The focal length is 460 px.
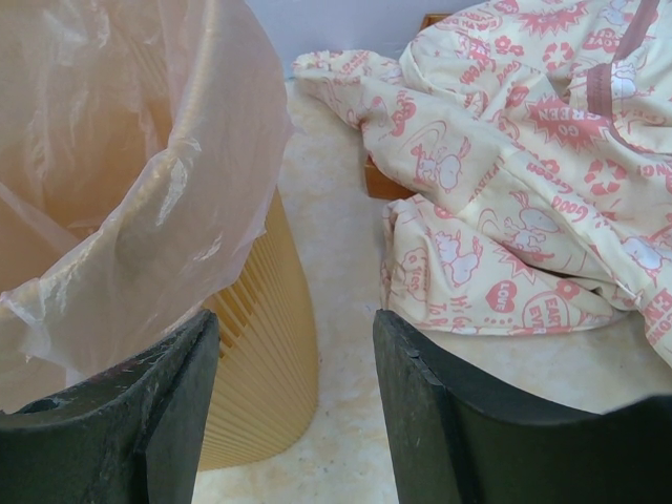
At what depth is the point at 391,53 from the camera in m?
0.62

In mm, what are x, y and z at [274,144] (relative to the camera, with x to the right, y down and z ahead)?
(-26, -45, 187)

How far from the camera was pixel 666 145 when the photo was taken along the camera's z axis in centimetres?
36.5

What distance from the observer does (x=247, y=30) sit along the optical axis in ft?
0.58

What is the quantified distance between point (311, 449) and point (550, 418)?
32.8 centimetres

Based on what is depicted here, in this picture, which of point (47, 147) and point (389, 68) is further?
point (389, 68)

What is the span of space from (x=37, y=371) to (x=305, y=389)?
0.24m

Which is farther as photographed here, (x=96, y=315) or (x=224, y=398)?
(x=224, y=398)

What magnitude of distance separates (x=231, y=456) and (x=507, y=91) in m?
0.36

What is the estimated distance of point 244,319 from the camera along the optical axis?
0.705 ft

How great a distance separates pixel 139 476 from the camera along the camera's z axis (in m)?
0.07

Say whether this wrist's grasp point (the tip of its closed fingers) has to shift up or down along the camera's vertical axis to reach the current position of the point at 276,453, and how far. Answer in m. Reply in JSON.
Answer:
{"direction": "down", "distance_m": 0.137}

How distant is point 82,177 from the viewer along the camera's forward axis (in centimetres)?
31.8

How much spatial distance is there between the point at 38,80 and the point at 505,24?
1.509 feet

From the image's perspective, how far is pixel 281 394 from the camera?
29.3cm

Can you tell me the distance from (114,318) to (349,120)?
0.43 meters

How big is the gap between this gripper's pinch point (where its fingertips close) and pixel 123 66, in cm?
21.3

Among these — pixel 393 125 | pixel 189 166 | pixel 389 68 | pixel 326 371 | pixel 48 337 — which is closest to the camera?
pixel 48 337

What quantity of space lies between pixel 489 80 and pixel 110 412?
42.5 centimetres

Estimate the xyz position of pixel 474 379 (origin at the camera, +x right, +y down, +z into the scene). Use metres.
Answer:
(0.027, 0.025, 0.090)

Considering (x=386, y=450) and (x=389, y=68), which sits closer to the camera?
(x=386, y=450)

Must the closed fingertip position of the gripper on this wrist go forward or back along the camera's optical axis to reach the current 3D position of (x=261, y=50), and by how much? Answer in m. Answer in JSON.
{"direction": "forward", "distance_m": 0.041}

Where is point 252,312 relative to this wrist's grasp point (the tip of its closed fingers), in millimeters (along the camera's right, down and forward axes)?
(-29, 8, 73)

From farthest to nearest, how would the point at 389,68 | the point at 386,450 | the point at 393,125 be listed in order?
1. the point at 389,68
2. the point at 393,125
3. the point at 386,450

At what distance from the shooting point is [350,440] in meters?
0.36

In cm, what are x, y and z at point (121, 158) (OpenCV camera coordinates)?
(-15.4, -6.8, 31.7)

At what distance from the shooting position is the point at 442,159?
15.14 inches
